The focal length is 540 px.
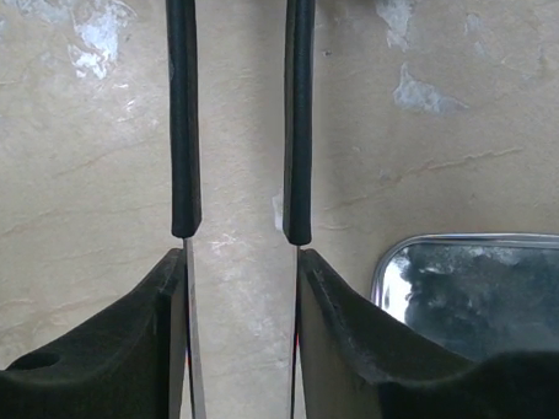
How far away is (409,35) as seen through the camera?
0.21 meters

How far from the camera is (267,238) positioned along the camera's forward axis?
23.4cm

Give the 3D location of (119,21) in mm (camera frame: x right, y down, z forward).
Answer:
(-68, -80, 222)

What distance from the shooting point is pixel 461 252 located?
0.727 ft

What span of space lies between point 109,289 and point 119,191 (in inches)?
1.89

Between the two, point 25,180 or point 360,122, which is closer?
point 360,122

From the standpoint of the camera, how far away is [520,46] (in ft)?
0.68

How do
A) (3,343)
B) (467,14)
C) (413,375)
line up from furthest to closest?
(3,343), (467,14), (413,375)

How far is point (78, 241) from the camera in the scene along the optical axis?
245 mm

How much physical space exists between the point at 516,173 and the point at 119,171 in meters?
0.17

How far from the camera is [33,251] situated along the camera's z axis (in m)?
0.25

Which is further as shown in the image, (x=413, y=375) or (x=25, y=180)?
(x=25, y=180)

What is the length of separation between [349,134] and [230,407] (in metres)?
0.14

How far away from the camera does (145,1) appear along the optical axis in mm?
219

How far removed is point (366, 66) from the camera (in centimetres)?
21.5

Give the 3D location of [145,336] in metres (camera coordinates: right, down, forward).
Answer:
(-0.021, 0.020, 0.084)

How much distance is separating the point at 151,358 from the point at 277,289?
160 millimetres

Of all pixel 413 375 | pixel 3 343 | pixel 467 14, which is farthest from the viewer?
pixel 3 343

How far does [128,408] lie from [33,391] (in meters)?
0.02

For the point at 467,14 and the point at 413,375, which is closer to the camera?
the point at 413,375

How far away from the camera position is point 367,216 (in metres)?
0.23

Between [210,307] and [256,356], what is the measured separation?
0.03m

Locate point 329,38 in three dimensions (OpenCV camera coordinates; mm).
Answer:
(20, -68, 214)
